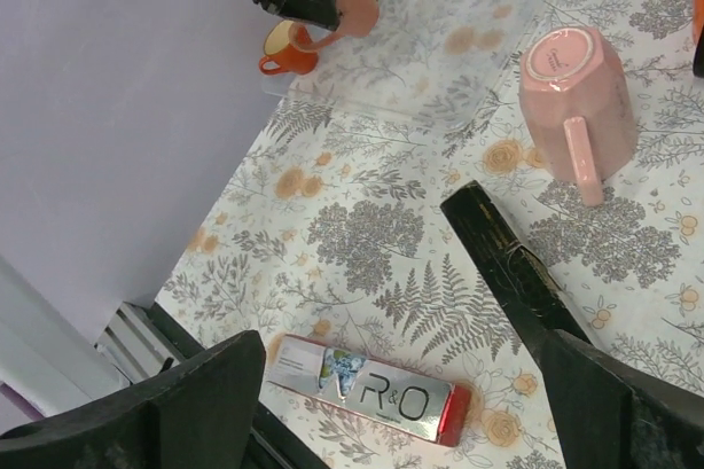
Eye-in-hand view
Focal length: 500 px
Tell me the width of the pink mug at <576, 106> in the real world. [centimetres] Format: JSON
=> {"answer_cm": 7.6}
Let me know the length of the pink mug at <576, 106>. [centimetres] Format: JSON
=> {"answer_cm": 13.1}
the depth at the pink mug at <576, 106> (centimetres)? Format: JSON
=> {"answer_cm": 35.2}
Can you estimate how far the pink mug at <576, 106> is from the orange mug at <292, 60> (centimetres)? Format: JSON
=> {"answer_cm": 45.3}
